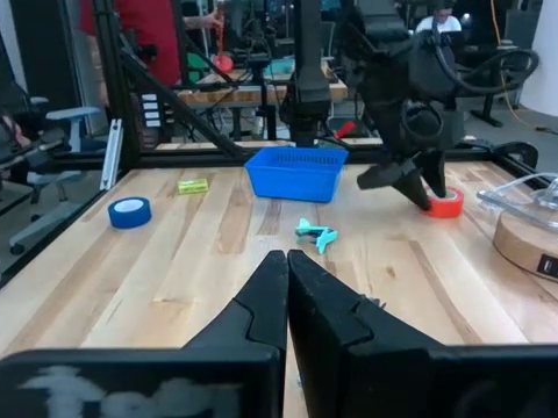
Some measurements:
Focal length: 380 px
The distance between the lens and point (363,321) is 0.07 meters.
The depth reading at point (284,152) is 0.69 meters.
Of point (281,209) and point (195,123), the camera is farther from point (195,123).
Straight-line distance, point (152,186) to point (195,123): 0.16 meters.
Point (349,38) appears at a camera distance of 0.50 meters.
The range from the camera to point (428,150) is 0.50 meters.
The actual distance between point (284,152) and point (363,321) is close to 0.63 meters.
